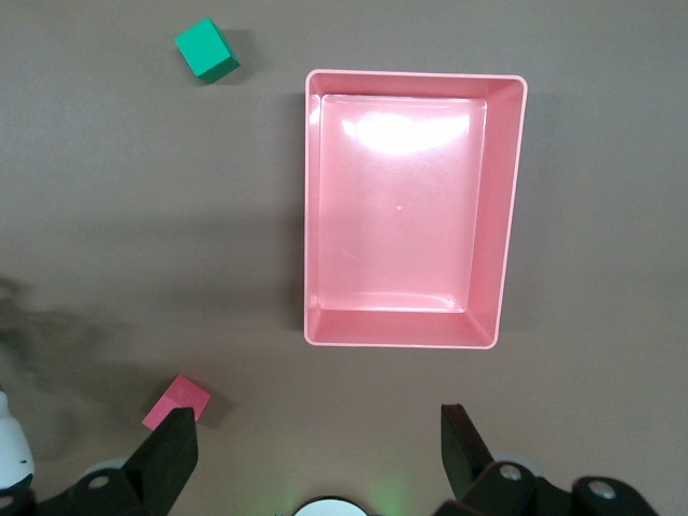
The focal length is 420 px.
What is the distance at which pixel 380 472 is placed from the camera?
68.1cm

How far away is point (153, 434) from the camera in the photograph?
12.7cm

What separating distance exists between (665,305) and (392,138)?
0.474m

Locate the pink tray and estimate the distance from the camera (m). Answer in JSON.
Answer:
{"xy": [505, 204], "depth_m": 0.489}

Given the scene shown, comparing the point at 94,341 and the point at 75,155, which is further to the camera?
the point at 94,341

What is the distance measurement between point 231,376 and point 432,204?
397 mm

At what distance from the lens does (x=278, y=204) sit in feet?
1.893

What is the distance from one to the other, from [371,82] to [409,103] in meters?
0.079

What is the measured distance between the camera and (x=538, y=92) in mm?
540

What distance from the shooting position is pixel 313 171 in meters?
0.506

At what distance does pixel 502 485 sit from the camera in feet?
0.324

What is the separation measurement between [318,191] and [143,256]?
271 mm

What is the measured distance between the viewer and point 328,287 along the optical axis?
606 mm

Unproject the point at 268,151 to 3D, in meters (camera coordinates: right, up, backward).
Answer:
(-0.105, 0.146, -0.559)

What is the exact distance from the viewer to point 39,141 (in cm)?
55.7

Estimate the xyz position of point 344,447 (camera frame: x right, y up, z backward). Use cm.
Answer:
(-0.3, -30.4, -67.0)

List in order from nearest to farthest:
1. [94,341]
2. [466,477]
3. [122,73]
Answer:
[466,477] < [122,73] < [94,341]

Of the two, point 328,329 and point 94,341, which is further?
point 94,341
